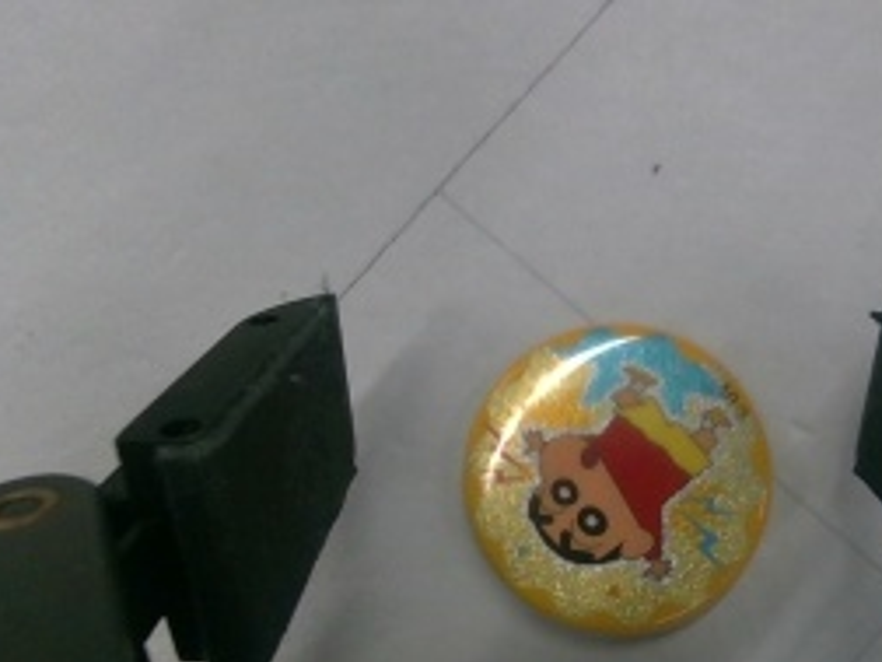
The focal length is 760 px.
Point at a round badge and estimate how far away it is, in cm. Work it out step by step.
Location: (621, 464)
Endpoints: (509, 369), (727, 587)
Size in pixels = √((727 − 509)² + (587 − 369)²) = 308 px
True size ≈ 4.3 cm
Distance from the camera = focal length × true size / size in pixels = 760 × 4.3 / 308 = 10.6 cm
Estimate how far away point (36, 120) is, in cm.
11.9
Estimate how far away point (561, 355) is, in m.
0.108
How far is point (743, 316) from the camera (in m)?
0.114
